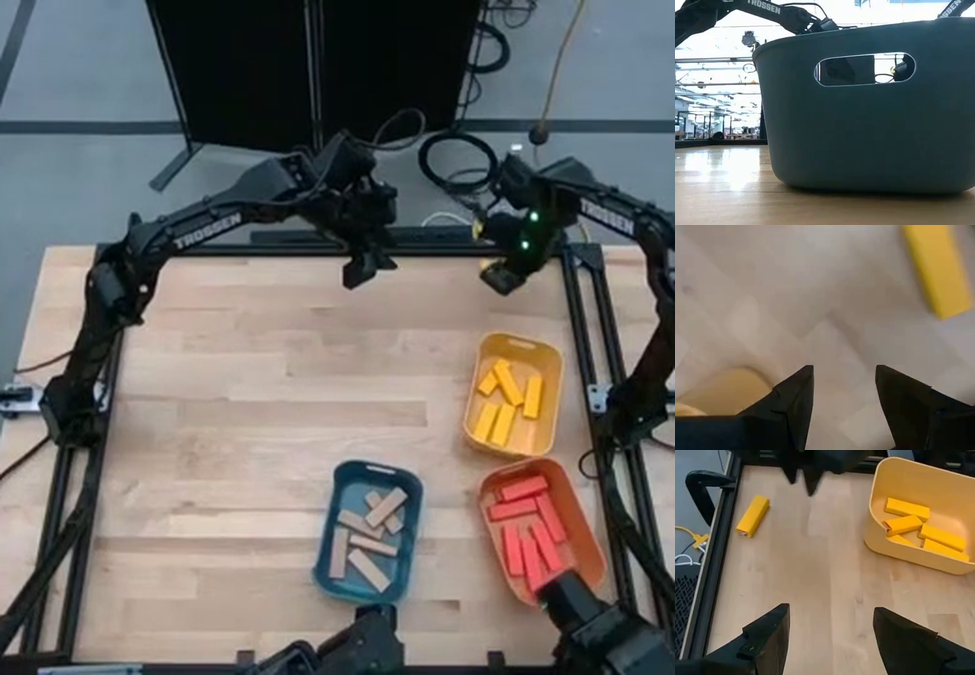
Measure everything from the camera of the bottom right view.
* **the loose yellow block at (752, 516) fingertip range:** 11.6 inches
